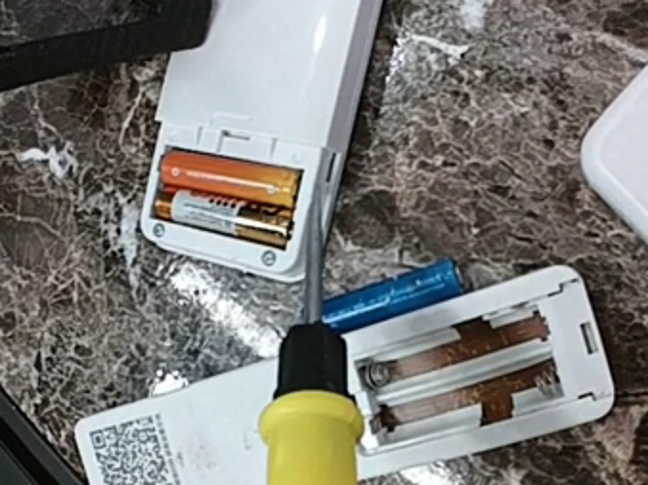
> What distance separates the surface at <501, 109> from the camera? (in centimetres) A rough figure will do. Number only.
16
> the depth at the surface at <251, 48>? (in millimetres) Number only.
170
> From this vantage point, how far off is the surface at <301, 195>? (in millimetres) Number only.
164
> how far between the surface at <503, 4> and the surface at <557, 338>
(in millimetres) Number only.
89
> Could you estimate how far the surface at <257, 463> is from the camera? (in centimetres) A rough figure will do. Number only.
16
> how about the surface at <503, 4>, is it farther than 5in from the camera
Yes
